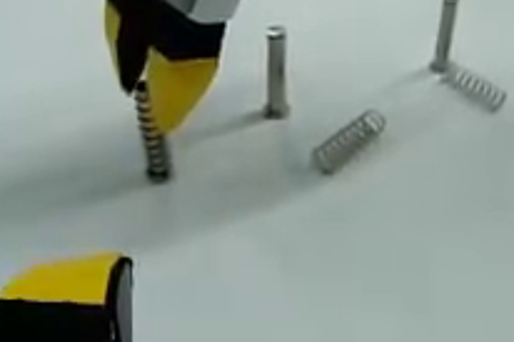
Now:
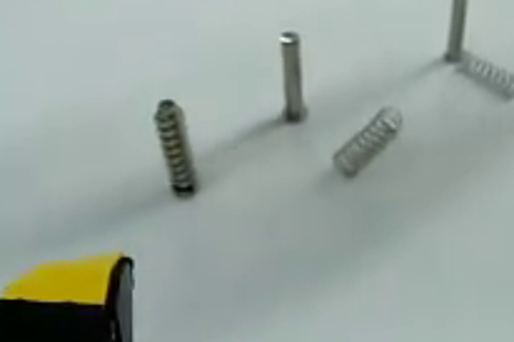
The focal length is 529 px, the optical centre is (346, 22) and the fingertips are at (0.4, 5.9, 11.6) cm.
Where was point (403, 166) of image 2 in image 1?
[384, 167]
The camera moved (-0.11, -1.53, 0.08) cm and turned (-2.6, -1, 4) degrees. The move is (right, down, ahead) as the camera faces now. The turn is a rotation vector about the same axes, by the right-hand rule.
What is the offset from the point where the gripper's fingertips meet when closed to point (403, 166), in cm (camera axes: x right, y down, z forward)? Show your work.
Same point in image 1: (384, 167)
Lens distortion: small
Without the rotation = (384, 167) rotated by (2.6, 1, -4) degrees = (402, 138)
Shift in y = 138 − 166 = -28 px
Pixels from centre = 138 − 22 = 116 px
Depth = (focal length × move down − pixels from centre × move ahead) ÷ shift = (529 × (-1.53) − 116 × 0.08) ÷ (-28) = (-809.37 − 9.28) ÷ (-28) = -818.65 ÷ (-28) = 29.2 cm
Right of the camera ≈ 3.2 cm
Down from the camera ≈ 8.2 cm
Offset = (right, down, depth) − fingertips = (3.2, 8.2, 29.2) − (0.4, 5.9, 11.6) = (2.8, 2.3, 17.6) cm
Would the fingertips close on that exact spot? no
